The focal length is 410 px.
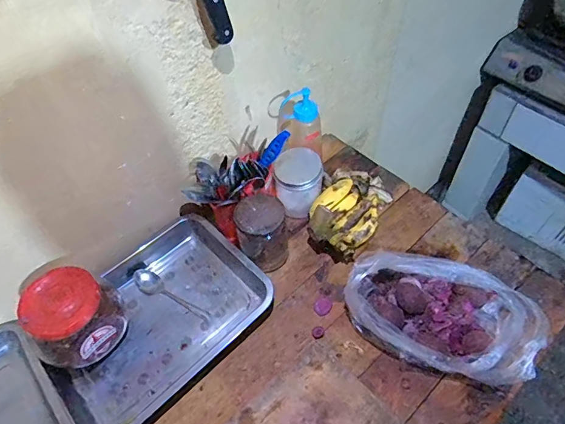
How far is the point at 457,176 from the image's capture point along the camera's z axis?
65.46 inches

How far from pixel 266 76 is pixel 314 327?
0.435 meters

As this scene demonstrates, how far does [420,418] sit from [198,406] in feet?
1.053

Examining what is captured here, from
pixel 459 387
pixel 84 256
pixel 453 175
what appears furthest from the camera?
pixel 453 175

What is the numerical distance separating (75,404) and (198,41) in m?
0.559

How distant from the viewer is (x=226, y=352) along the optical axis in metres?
0.653

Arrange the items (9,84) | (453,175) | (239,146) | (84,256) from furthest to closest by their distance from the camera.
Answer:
(453,175), (239,146), (84,256), (9,84)

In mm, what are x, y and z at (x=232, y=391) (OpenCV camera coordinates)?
(-75, 269, 618)

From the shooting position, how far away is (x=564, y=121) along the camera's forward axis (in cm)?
119.3

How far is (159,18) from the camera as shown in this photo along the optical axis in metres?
0.534

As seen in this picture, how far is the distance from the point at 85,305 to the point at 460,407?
1.834 ft

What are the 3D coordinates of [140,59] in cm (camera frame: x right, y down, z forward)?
(-18.9, -20.2, 54.8)

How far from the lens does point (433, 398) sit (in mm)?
600

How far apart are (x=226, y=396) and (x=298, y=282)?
0.218 metres

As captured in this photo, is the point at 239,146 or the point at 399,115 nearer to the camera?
the point at 239,146

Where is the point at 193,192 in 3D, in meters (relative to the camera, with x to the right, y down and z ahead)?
(-0.147, -0.032, 0.685)

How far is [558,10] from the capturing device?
115.4 cm

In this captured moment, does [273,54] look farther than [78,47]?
Yes

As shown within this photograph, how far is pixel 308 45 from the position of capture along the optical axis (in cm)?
74.4

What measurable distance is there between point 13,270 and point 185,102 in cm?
35.9

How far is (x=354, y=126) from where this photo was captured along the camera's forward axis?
1.064 metres

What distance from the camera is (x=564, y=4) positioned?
1.139 meters

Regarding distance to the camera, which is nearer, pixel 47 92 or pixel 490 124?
pixel 47 92
